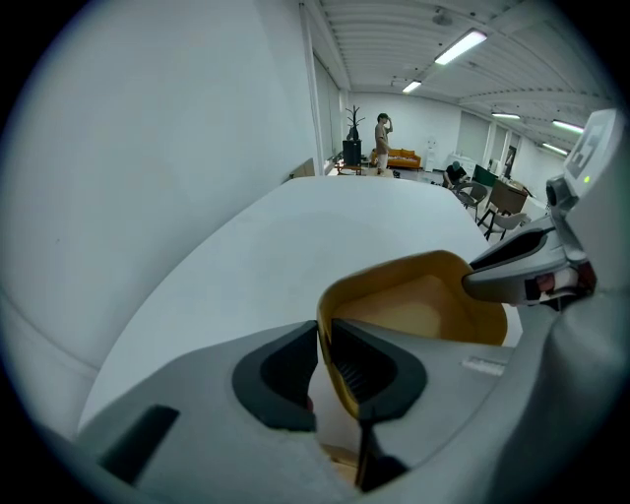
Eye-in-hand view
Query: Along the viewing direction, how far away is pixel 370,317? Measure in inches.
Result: Somewhere near 5.4 inches.
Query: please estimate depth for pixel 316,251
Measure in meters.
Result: It's about 0.241 meters away.
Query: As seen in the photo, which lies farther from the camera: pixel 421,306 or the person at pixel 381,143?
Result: Probably the person at pixel 381,143.
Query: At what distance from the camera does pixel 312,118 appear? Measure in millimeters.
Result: Approximately 1121 millimeters.
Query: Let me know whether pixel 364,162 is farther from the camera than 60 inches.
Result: yes
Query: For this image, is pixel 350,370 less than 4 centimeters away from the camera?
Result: no
